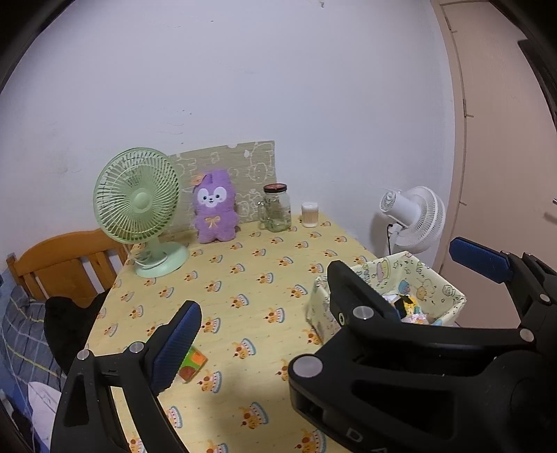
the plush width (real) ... 126 millimetres
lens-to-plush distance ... 604 millimetres
